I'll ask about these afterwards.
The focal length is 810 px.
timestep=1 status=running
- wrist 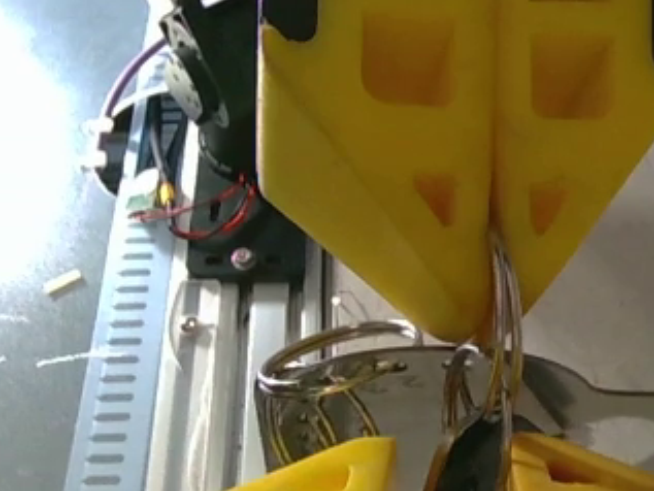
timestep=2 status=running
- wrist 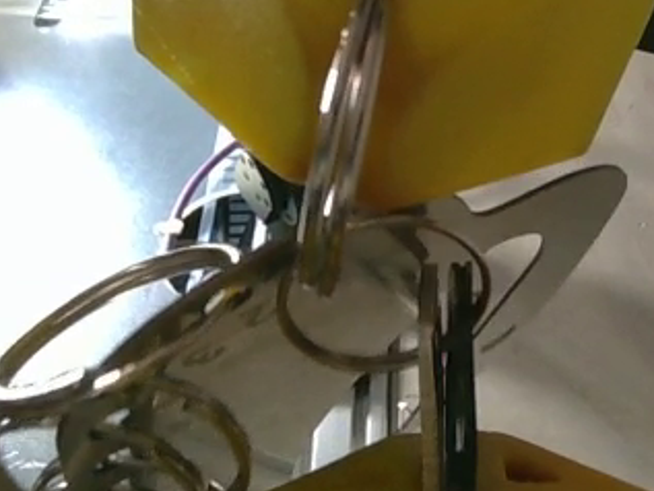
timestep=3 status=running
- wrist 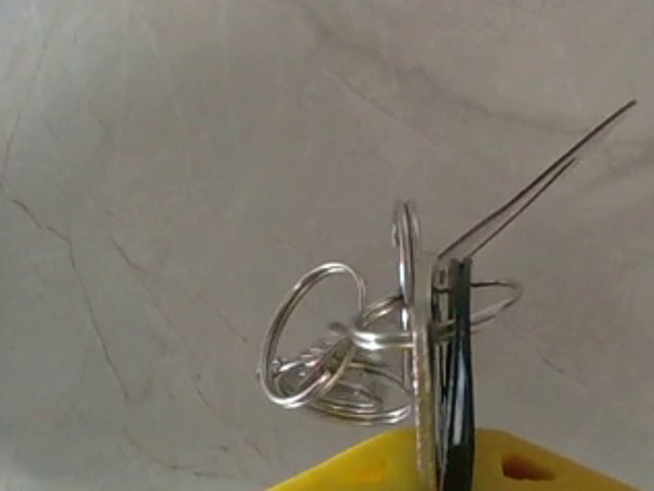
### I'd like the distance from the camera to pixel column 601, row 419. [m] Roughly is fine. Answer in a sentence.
Pixel column 601, row 419 is at a depth of 0.25 meters.

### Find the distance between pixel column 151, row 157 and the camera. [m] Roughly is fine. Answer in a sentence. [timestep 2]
Along the camera's viewing axis, pixel column 151, row 157 is 0.61 meters out.

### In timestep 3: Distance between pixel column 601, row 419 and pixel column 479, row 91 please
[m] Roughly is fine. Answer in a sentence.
distance from pixel column 601, row 419 to pixel column 479, row 91 is roughly 0.11 meters

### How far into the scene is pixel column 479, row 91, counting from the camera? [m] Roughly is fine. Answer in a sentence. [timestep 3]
The estimated depth of pixel column 479, row 91 from the camera is 0.27 meters.

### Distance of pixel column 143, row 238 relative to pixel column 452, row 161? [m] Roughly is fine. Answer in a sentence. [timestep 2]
Measured in 3D, the distance from pixel column 452, row 161 to pixel column 143, row 238 is 0.52 meters.

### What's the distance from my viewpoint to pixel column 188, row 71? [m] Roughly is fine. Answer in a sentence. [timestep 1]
Relative to the camera, pixel column 188, row 71 sits at a depth of 0.42 meters.

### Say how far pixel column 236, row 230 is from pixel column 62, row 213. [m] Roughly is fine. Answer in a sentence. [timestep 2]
The distance of pixel column 236, row 230 from pixel column 62, row 213 is about 0.12 meters.

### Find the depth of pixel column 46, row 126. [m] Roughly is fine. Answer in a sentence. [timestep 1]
From where the picture was taken, pixel column 46, row 126 is about 0.56 meters away.

